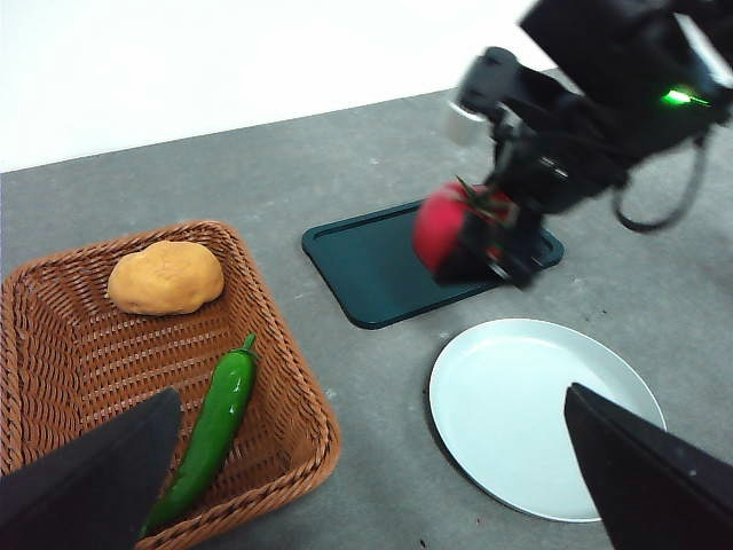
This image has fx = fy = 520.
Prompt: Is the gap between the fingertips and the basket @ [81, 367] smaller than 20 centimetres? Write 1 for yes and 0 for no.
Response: 0

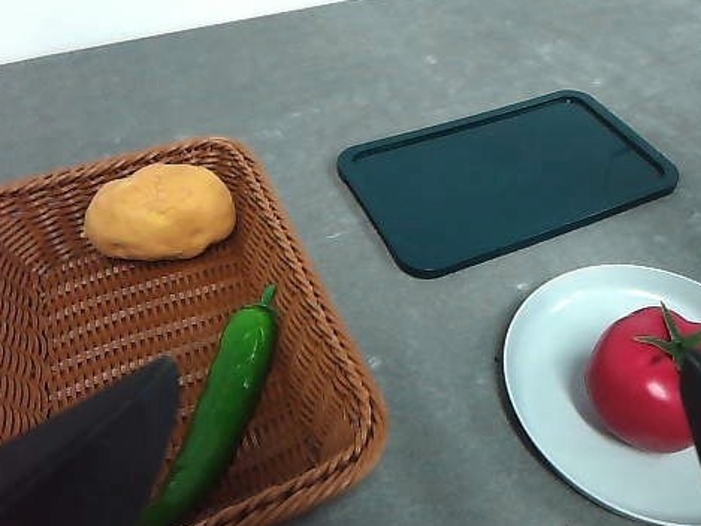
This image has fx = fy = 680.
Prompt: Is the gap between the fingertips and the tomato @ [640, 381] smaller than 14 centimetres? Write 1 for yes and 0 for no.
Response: 0

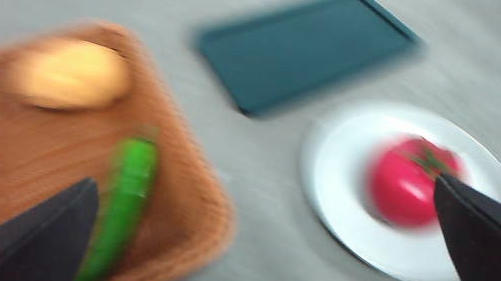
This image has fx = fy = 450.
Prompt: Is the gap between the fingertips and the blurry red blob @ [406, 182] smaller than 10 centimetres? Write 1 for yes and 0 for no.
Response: 0

